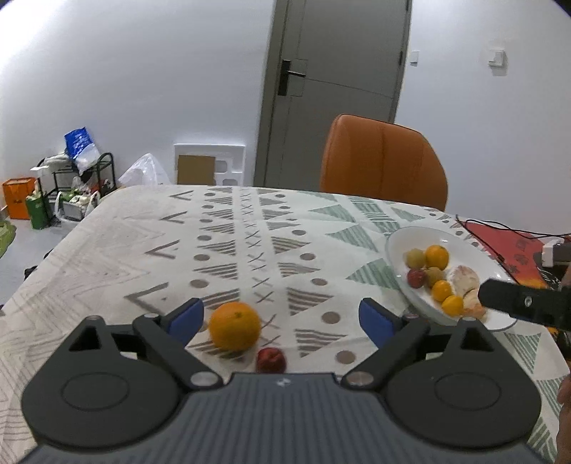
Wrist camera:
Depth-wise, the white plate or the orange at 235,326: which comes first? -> The orange.
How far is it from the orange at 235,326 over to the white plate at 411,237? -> Roughly 27.0 cm.
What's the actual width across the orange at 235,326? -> Roughly 4.0 cm.
